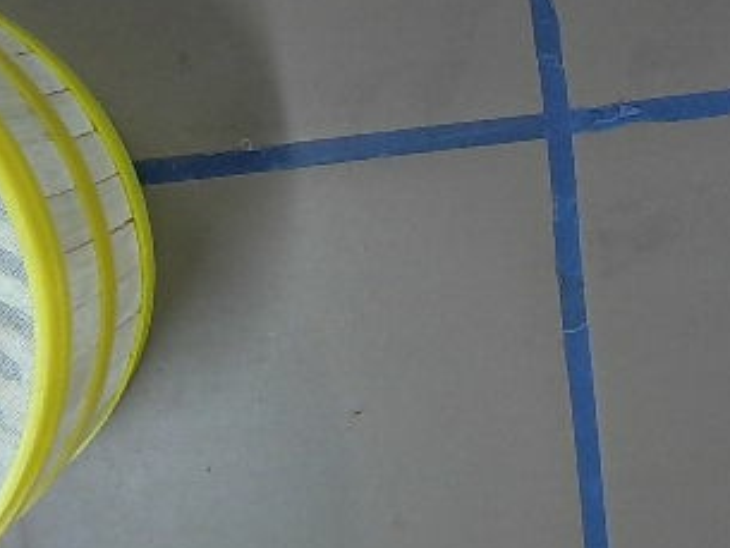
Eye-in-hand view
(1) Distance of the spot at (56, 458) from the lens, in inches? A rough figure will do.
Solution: 15 in
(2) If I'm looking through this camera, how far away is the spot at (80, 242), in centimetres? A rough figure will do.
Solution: 37 cm
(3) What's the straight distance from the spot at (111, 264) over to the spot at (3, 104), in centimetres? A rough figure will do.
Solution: 7 cm
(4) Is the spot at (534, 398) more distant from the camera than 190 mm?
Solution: Yes
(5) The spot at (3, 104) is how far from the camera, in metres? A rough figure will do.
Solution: 0.35 m
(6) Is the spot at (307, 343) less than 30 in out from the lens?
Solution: Yes
